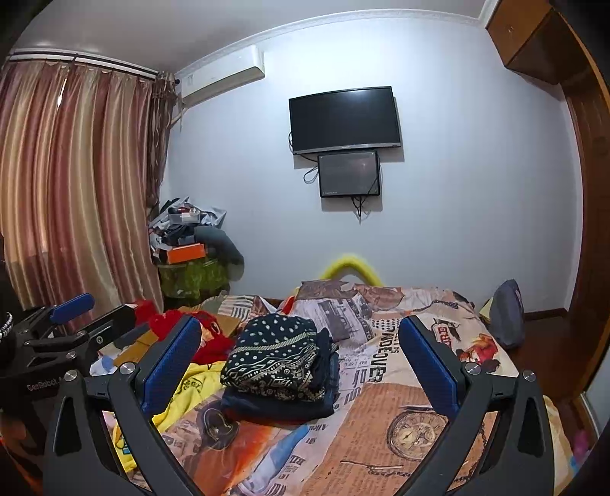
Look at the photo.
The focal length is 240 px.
Find the real distance, not the image one, between the spot at pixel (111, 336) and the spot at pixel (217, 330). Reply in plain English. From the spot at pixel (111, 336) to the spot at pixel (217, 330) it is 0.7 metres.
Which object, the spot at pixel (217, 330) or the spot at pixel (158, 90), has more distance to the camera? Reply in plain English. Seen from the camera, of the spot at pixel (217, 330) and the spot at pixel (158, 90) the further one is the spot at pixel (158, 90).
I want to know how far the spot at pixel (400, 184) is from the spot at pixel (278, 50). Reply in plain English. Straight-line distance, the spot at pixel (400, 184) to the spot at pixel (278, 50): 1.5 metres.
Checking: how far is the spot at pixel (423, 282) from my camera right now? Reply in plain English. The spot at pixel (423, 282) sits 1.5 metres from the camera.
Work out how far the spot at pixel (306, 268) is from the camera's viewpoint. Reply in plain English. The distance from the camera to the spot at pixel (306, 268) is 1.7 metres.
Quick one: depth of the spot at pixel (400, 184)? Reply in plain English. Relative to the camera, the spot at pixel (400, 184) sits at a depth of 1.4 metres.
